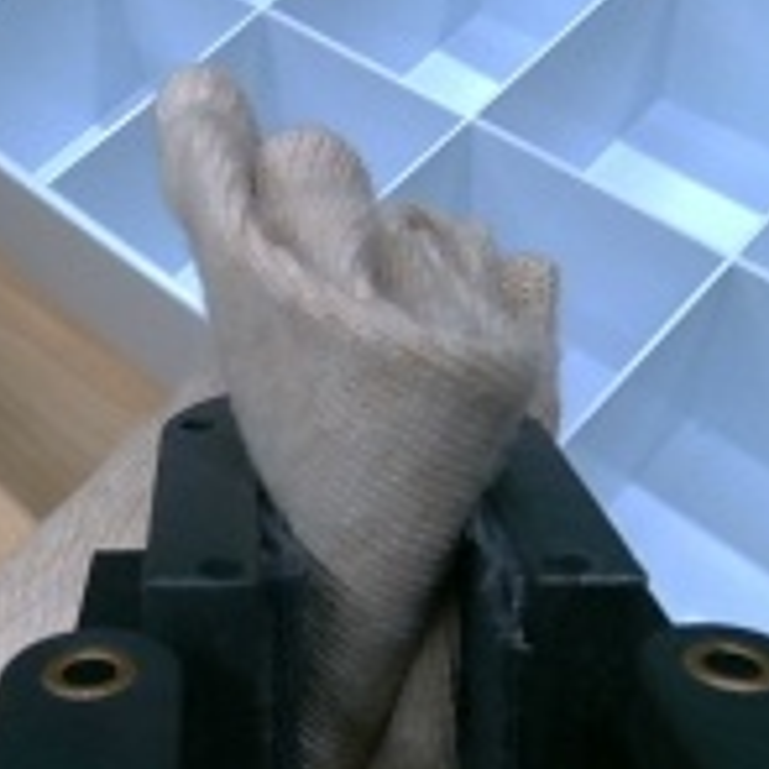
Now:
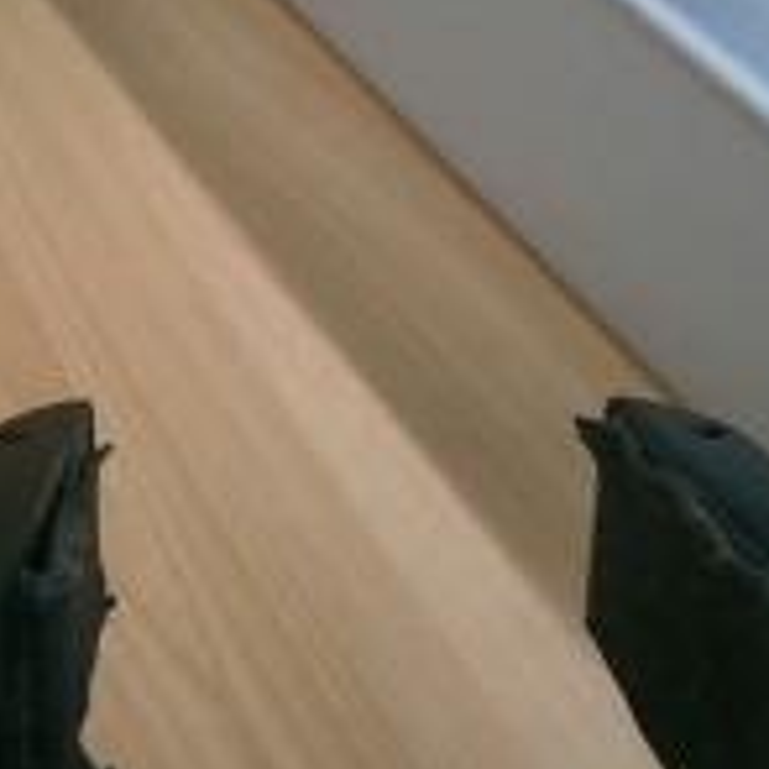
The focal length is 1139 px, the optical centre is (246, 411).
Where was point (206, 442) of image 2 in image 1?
out of view
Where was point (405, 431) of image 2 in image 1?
out of view
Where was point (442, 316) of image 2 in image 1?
hidden
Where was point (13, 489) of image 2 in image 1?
on the gripper
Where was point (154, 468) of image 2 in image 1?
out of view
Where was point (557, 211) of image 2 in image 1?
hidden
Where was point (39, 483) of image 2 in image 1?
on the gripper
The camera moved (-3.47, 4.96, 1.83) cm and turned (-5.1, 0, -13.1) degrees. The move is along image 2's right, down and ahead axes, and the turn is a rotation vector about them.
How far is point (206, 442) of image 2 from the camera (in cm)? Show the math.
Match in image 1: out of view, so can't triangulate
Estimated depth ≈ 21.9 cm
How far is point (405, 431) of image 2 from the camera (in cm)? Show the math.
Match in image 1: out of view, so can't triangulate
Estimated depth ≈ 21.7 cm
